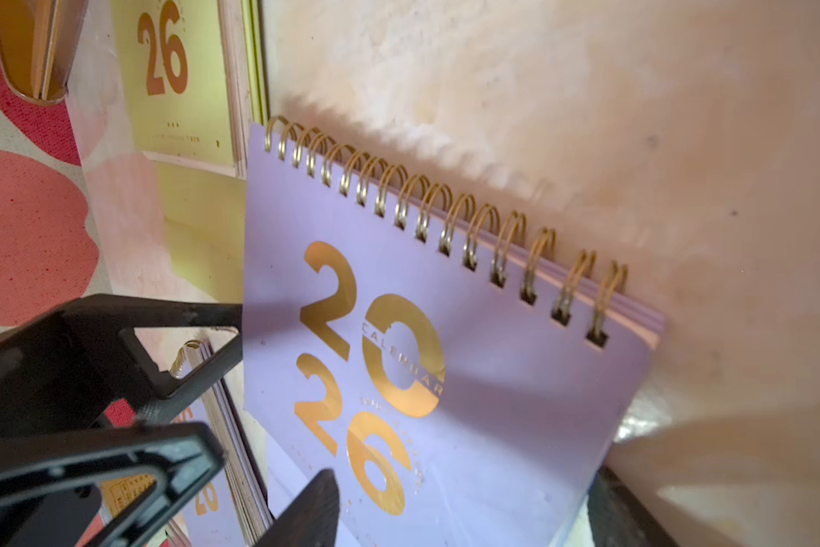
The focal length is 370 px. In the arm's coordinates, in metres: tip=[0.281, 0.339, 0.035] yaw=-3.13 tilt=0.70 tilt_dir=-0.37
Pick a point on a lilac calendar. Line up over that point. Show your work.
Lilac calendar: pixel (443, 390)
Spot straight below the gripper: (487, 468)
Gap right in the picture: about -0.015 m
Gap up in the picture: about 0.018 m
Picture right, in the arm's axes = (cos(yaw), sin(yaw)) = (cos(-3.13), sin(-3.13)) = (-1.000, -0.012)
Picture up, in the arm's axes = (-sin(yaw), cos(yaw)) = (0.012, -1.000)
Move = gap right * picture right + gap up * picture up = -0.015 * (-1.000, -0.012) + 0.018 * (0.012, -1.000) = (0.015, -0.018) m
New position = tip + move = (0.281, 0.339) + (0.015, -0.018) = (0.296, 0.321) m
Distance to move = sqrt(0.015^2 + (-0.018)^2) = 0.023 m
Lined up before the move (within 0.02 m)? 0.023 >= 0.02, so no
